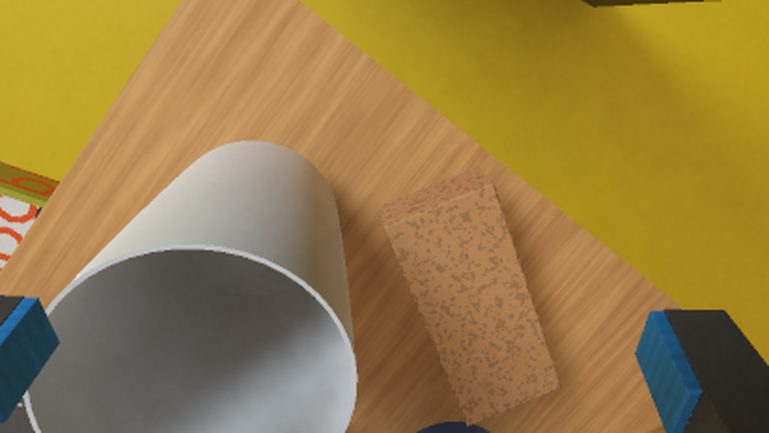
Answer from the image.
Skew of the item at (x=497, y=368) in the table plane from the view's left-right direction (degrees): 69 degrees
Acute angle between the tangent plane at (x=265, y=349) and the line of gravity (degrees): 1 degree
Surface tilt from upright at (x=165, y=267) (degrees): 2 degrees
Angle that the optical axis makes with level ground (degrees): 70 degrees
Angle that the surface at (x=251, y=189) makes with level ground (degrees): 89 degrees
